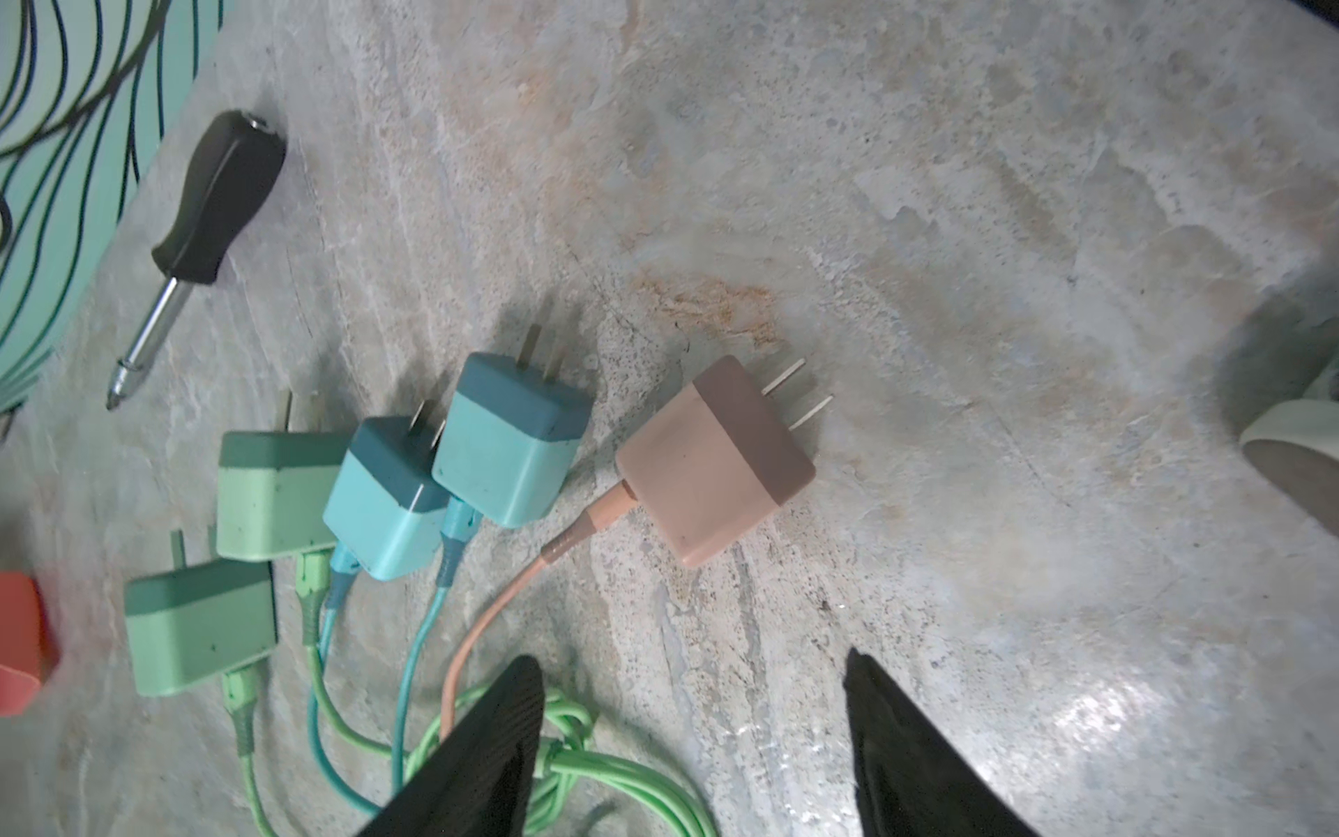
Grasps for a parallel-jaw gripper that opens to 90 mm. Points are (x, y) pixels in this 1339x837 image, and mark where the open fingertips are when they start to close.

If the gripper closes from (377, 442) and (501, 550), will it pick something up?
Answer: Yes

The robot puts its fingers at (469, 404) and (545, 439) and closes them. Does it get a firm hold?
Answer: No

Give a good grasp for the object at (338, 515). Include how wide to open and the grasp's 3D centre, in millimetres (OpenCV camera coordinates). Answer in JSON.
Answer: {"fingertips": [[403, 393], [576, 495]], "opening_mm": 89, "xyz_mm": [-79, 10, 180]}

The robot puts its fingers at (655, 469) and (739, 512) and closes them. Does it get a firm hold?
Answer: No

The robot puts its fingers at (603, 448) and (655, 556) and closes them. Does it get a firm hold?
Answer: Yes

